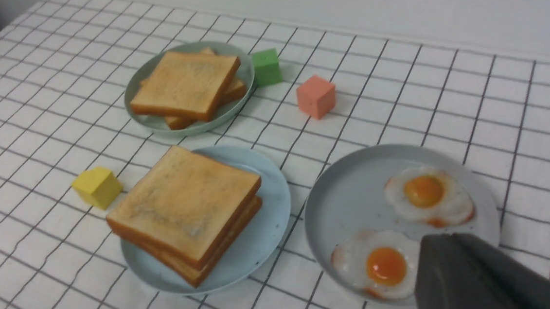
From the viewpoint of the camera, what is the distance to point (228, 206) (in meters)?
0.451

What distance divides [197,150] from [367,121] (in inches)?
8.59

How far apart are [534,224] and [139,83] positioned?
21.46 inches

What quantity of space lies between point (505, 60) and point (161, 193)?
0.474 metres

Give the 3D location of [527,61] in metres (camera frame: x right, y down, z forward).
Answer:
(0.330, -0.122, 0.582)

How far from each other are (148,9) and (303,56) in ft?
1.189

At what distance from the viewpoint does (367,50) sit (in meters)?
0.655

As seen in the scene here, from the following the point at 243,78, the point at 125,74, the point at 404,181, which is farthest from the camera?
the point at 125,74

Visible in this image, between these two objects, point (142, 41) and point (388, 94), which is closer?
point (388, 94)

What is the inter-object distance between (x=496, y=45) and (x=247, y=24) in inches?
15.30

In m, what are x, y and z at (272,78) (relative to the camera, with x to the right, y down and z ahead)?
(-0.003, -0.109, 0.636)

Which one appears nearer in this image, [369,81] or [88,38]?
[369,81]

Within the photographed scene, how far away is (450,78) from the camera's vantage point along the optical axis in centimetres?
58.6

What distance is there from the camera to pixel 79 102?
0.695 m

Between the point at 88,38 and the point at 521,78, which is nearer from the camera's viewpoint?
the point at 521,78

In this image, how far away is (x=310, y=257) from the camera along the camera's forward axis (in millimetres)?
452

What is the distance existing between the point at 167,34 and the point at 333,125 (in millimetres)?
386

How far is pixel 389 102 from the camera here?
57.9 cm

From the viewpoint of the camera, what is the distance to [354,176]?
0.506 metres

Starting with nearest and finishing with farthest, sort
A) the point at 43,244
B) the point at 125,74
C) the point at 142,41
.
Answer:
the point at 43,244, the point at 125,74, the point at 142,41

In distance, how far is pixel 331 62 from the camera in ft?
2.141

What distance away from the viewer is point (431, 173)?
0.484m

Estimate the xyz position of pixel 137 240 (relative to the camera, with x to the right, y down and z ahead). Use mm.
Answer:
(-143, 90, 459)
